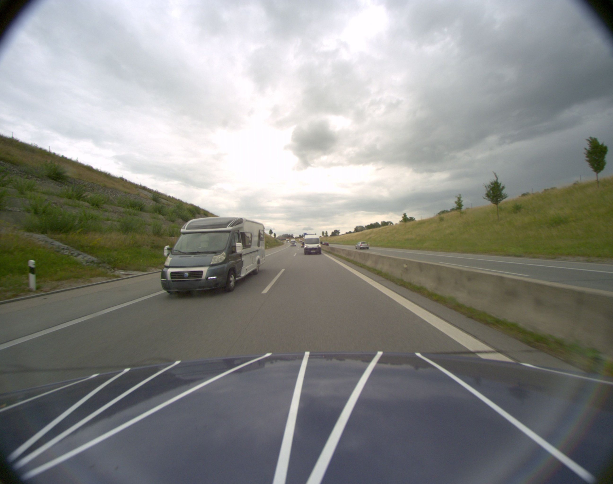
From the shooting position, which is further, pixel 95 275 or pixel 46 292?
pixel 95 275

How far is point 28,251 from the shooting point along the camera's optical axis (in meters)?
10.0

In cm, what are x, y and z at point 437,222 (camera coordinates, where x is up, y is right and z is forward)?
(461, 2746, 4553)

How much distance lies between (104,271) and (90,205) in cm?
1772

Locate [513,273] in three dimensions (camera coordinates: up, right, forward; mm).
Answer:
(-1419, 9975, 10432)

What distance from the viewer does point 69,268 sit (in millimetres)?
10244

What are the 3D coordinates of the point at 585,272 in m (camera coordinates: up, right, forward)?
(-1.33, 12.92, 10.01)

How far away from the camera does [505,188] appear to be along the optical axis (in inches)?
1134

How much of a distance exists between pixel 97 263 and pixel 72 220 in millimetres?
4609

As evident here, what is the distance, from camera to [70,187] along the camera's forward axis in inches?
892

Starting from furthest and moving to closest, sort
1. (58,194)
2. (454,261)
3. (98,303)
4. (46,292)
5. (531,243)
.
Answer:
(58,194) → (531,243) → (454,261) → (46,292) → (98,303)

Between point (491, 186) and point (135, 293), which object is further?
point (491, 186)

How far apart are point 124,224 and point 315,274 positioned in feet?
62.7

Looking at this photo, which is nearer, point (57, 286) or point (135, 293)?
point (135, 293)

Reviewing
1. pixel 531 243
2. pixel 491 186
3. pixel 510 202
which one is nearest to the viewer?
pixel 531 243

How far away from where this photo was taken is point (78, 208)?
1974 cm

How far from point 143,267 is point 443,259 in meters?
22.0

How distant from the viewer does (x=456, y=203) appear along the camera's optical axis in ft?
131

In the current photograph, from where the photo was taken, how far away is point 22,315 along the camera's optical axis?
5673 millimetres

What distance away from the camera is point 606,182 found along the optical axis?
2321 cm

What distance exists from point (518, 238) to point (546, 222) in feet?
10.6

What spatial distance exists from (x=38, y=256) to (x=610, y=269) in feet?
90.4

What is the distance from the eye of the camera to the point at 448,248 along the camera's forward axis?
28291 mm
